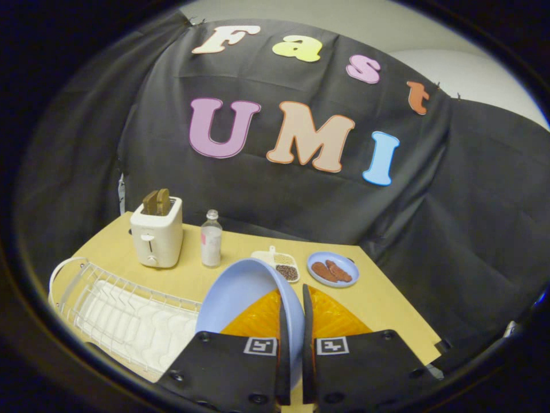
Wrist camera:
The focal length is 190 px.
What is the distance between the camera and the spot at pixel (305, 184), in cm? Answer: Around 84.7 cm.
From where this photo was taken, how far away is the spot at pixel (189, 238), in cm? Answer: Around 65.1 cm.
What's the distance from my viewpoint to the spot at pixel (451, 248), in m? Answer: Around 0.635 m.
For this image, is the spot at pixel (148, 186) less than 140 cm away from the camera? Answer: Yes.
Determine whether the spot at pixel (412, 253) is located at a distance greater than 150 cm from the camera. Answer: No.
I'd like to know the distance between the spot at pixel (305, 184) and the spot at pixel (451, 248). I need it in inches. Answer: Around 35.1 in.
